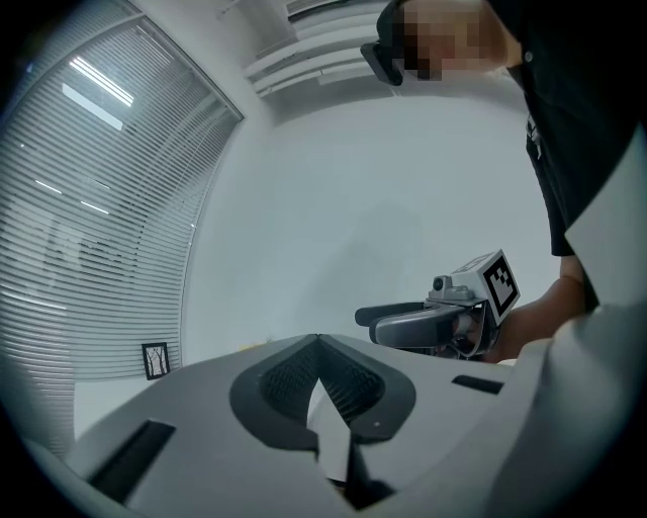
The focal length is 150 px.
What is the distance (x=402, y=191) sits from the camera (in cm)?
62.7

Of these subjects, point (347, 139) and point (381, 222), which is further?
point (347, 139)

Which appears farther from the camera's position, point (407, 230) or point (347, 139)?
point (347, 139)

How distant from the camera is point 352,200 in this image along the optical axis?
0.697 metres

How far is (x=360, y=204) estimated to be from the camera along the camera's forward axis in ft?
2.232

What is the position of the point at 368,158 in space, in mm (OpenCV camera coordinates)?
(246, -547, 720)

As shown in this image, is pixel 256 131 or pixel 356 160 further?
pixel 256 131

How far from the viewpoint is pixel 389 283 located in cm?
57.5

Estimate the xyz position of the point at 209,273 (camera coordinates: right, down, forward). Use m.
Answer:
(-0.603, 0.077, 0.702)

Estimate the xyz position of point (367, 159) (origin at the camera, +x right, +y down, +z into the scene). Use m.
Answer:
(0.240, -0.541, 0.721)

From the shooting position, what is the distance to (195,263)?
634 millimetres

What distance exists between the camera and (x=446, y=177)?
0.570 metres

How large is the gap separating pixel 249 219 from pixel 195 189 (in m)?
0.358

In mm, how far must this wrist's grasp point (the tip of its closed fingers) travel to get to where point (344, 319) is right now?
536

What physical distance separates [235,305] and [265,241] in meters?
0.414

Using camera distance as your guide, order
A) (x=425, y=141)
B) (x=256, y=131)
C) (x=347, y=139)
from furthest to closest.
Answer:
(x=256, y=131)
(x=347, y=139)
(x=425, y=141)

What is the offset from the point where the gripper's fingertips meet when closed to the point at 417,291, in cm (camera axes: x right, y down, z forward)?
(35.9, 7.4, 42.4)

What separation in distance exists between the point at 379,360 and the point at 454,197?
818 mm

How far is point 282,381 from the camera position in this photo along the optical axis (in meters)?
0.065

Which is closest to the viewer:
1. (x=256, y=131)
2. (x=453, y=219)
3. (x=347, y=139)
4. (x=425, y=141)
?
(x=453, y=219)

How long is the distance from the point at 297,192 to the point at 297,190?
1.5 centimetres

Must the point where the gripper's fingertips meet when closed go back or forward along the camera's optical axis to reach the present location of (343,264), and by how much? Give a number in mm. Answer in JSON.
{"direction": "forward", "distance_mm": 541}

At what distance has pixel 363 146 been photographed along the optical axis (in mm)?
748

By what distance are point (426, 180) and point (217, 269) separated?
116.7 centimetres

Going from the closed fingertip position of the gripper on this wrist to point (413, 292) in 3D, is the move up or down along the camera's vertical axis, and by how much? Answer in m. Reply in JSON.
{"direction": "down", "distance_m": 0.078}

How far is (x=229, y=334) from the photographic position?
2.506 ft

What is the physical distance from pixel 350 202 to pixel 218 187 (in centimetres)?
75.4
